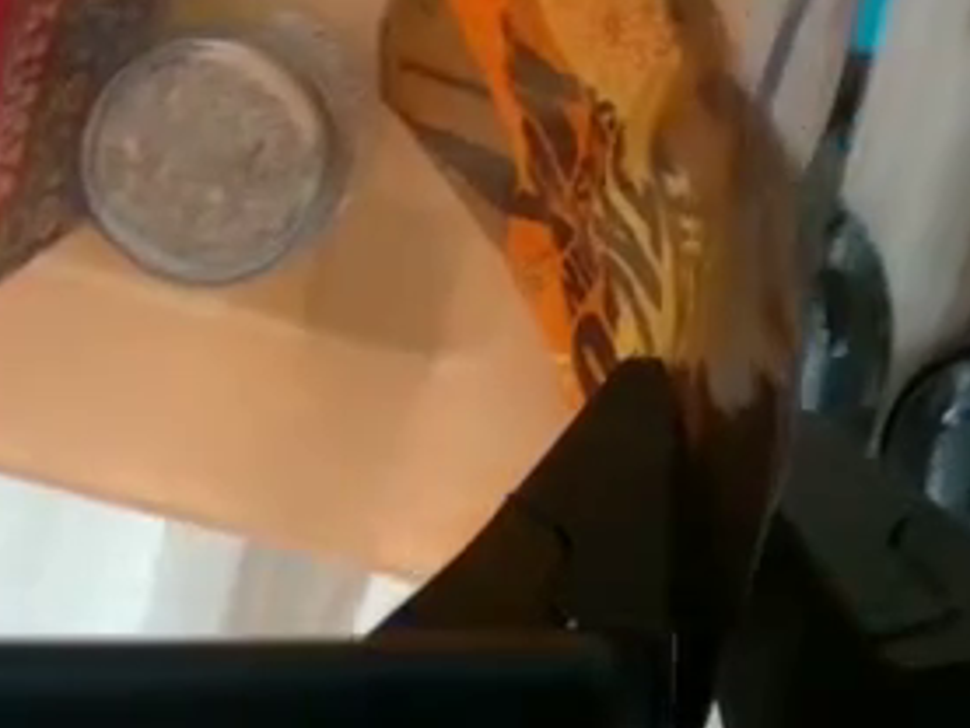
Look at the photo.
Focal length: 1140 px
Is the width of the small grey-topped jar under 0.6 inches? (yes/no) no
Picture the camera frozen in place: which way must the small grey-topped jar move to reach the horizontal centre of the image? right
